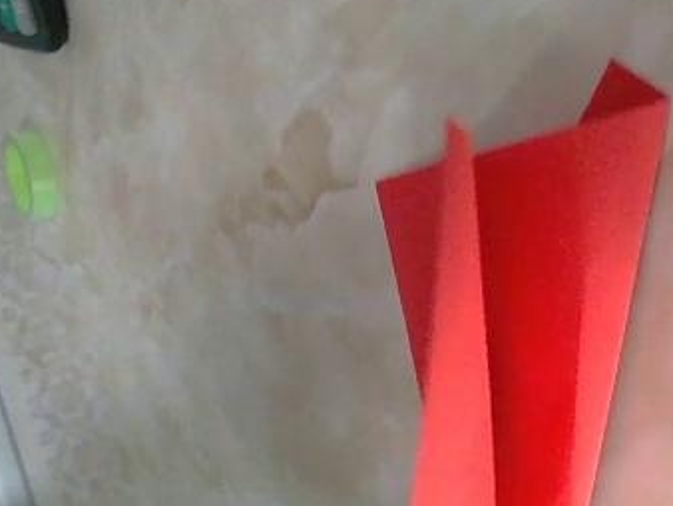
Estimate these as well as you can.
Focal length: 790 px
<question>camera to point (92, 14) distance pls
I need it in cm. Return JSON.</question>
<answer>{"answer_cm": 32.0}</answer>
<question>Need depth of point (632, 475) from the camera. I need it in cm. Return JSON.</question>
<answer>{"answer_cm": 15.6}</answer>
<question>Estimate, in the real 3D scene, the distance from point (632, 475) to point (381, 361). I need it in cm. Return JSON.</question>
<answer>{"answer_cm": 7.8}</answer>
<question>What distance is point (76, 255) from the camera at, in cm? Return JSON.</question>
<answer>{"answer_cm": 40.6}</answer>
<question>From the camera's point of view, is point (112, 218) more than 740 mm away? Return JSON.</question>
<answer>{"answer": false}</answer>
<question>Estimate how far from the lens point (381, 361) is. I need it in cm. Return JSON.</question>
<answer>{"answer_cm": 21.6}</answer>
